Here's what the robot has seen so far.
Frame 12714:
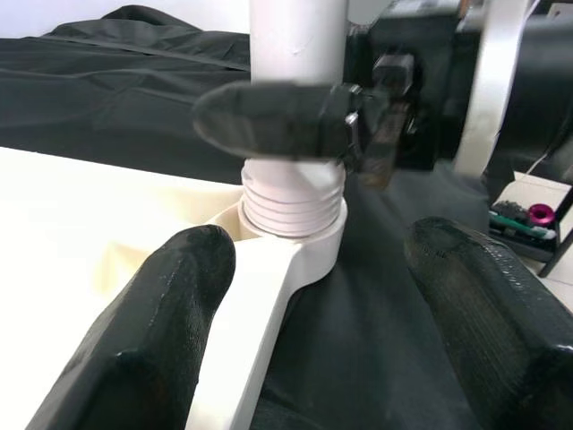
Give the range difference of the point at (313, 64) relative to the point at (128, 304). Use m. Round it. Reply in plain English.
Subtracting the depth of the point at (128, 304) from that of the point at (313, 64) gives 0.08 m.
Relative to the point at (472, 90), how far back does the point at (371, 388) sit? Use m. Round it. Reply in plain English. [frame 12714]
The difference in camera distance, the point at (371, 388) minus the point at (472, 90), is 0.07 m.
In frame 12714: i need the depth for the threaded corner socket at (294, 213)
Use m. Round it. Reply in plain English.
Relative to the camera, the threaded corner socket at (294, 213) sits at a depth of 0.20 m.
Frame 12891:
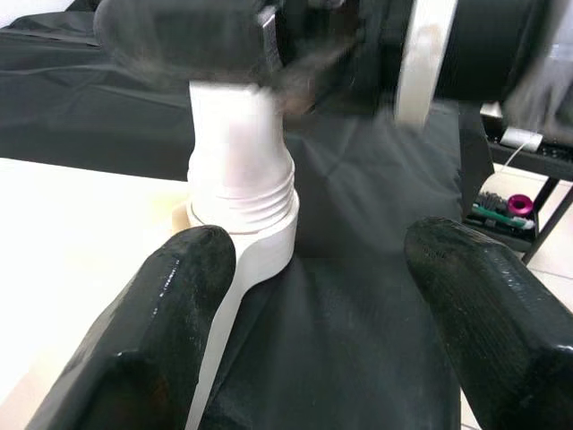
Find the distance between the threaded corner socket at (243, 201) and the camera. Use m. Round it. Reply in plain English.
The range from the camera to the threaded corner socket at (243, 201) is 0.20 m.
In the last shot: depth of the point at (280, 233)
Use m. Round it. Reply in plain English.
The camera depth at the point at (280, 233) is 0.22 m.
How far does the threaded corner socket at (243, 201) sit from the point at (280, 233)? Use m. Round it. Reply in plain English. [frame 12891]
Between the point at (280, 233) and the threaded corner socket at (243, 201), the distance is 0.03 m.
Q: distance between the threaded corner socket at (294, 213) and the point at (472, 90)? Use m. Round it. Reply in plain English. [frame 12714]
The 3D distance between the threaded corner socket at (294, 213) and the point at (472, 90) comes to 0.10 m.
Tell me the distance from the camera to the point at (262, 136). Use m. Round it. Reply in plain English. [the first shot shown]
Along the camera's viewing axis, the point at (262, 136) is 0.12 m out.
